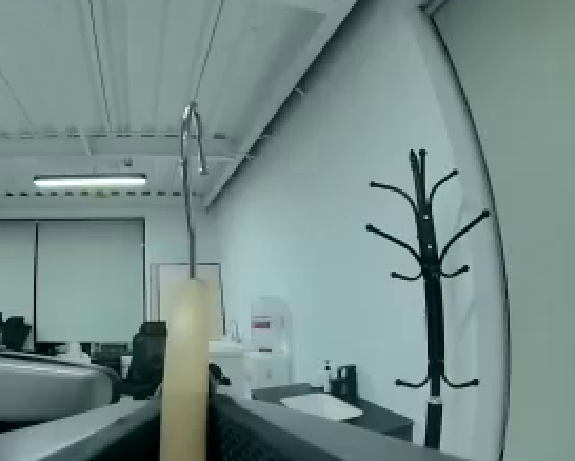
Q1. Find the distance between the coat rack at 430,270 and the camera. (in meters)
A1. 0.987 m.

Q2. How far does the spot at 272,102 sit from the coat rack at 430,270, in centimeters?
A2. 180.3 cm.

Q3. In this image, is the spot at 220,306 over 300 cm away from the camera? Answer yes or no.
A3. Yes.

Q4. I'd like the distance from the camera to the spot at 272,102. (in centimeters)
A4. 233.7 cm.

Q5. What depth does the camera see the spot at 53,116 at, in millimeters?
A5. 2156 mm.

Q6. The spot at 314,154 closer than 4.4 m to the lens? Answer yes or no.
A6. Yes.

